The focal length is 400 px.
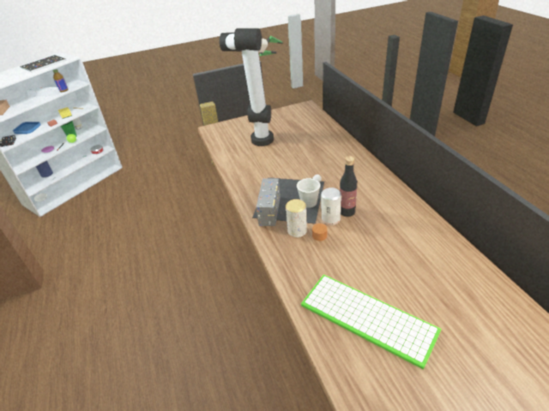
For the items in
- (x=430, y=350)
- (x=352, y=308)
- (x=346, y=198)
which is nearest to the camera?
(x=430, y=350)

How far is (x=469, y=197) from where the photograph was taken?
135.7cm

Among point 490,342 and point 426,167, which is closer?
point 490,342

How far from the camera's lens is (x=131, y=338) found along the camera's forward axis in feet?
6.167

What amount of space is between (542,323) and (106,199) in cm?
251.8

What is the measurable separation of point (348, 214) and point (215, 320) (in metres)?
0.891

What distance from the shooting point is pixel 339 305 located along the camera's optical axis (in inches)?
44.97

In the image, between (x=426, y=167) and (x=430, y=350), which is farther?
(x=426, y=167)

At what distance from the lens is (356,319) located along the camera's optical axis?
1.104m

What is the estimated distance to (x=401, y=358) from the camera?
3.348 feet

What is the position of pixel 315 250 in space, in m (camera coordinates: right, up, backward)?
(0.135, -0.150, -1.337)

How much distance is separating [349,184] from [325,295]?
1.312 feet

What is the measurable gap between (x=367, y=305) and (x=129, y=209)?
6.399 ft

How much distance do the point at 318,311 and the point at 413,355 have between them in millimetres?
268

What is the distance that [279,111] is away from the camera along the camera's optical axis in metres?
2.137

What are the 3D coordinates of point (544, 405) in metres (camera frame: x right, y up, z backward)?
(0.611, -0.454, -0.912)

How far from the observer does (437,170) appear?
1.480m

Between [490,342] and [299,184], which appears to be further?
[299,184]

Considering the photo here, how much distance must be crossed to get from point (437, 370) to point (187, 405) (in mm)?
1056

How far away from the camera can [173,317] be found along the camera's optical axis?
1955 millimetres

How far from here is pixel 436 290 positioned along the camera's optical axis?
1.176m

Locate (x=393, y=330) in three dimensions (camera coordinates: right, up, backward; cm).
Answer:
(31.6, -33.4, -107.0)

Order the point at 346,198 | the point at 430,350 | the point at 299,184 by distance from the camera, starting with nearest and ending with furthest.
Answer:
1. the point at 430,350
2. the point at 346,198
3. the point at 299,184
